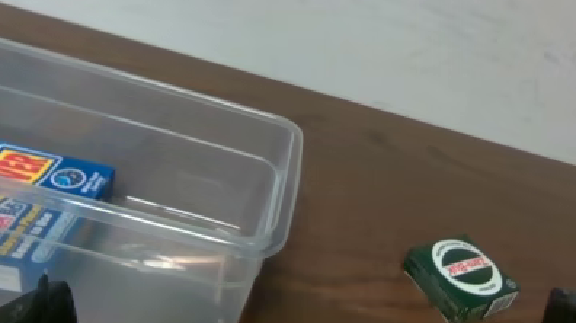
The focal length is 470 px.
object width the small green box @ (461, 281): 0.061 m
